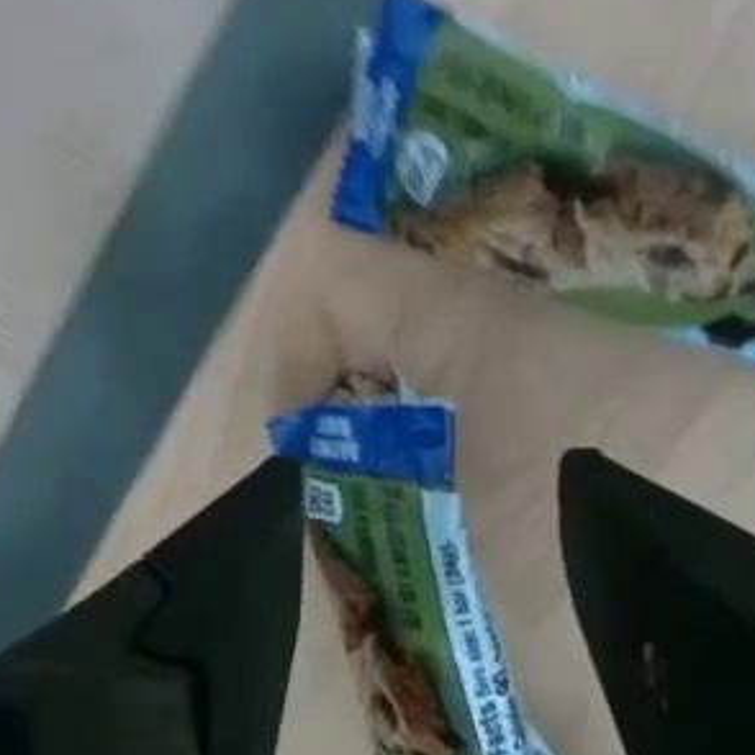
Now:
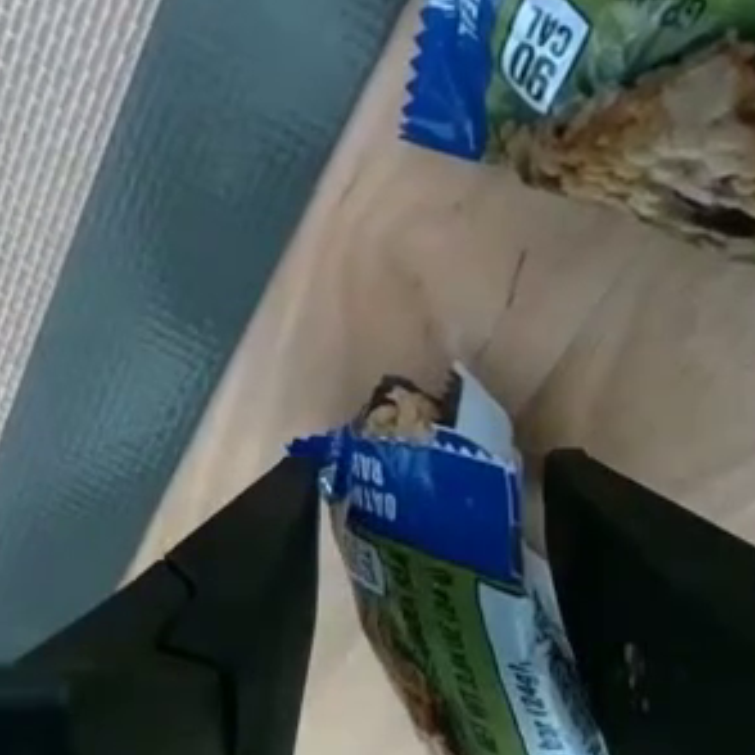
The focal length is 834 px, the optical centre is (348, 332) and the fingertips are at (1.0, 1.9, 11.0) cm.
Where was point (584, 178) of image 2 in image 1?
[448, 243]
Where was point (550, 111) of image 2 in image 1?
[427, 204]
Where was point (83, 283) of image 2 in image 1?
[85, 316]
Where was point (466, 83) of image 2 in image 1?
[374, 185]
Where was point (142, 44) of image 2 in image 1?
[151, 147]
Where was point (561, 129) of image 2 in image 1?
[434, 214]
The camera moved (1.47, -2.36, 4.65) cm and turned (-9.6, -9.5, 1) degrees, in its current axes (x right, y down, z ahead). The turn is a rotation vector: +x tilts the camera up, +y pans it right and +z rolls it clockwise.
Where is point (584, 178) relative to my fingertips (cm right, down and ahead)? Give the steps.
Match in image 1: (448, 243)
Lens distortion: small
Corrected for the turn = (448, 243) rotated by (9.6, 9.5, -1) degrees = (596, 88)
Parallax in y = 88 - 178 = -90 px
Pixels from centre = 88 - 332 = -244 px
Depth = (focal length * move down - pixels from centre * move ahead) / parallax = (834 * (-2.36) - (-244) * 4.65) / (-90) = (-1968.24 - (-1134.6)) / (-90) = -833.64 / (-90) = 9.3 cm
Right of the camera = (x - centre x) * depth / focal length = (584 - 348) * 9.3 / 834 = 2.6 cm
Down from the camera = (y - centre y) * depth / focal length = (178 - 332) * 9.3 / 834 = -1.7 cm
From the fingertips = (right, down, depth) - fingertips = (2.6, -1.7, 9.3) - (1.0, 1.9, 11.0) = (1.6, -3.6, -1.7) cm
Would the fingertips close on that exact spot? no
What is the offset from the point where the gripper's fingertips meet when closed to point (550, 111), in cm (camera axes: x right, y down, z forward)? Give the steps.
Match in image 1: (427, 204)
Lens distortion: small
Corrected for the turn = (427, 204) rotated by (9.6, 9.5, -1) degrees = (573, 46)
Parallax in y = 46 - 111 = -65 px
Pixels from centre = 46 - 332 = -286 px
Depth = (focal length * move down - pixels from centre * move ahead) / parallax = (834 * (-2.36) - (-286) * 4.65) / (-65) = (-1968.24 - (-1329.9)) / (-65) = -638.34 / (-65) = 9.8 cm
Right of the camera = (x - centre x) * depth / focal length = (550 - 348) * 9.8 / 834 = 2.4 cm
Down from the camera = (y - centre y) * depth / focal length = (111 - 332) * 9.8 / 834 = -2.6 cm
From the fingertips = (right, down, depth) - fingertips = (2.4, -2.6, 9.8) - (1.0, 1.9, 11.0) = (1.4, -4.5, -1.2) cm
Would the fingertips close on that exact spot? no
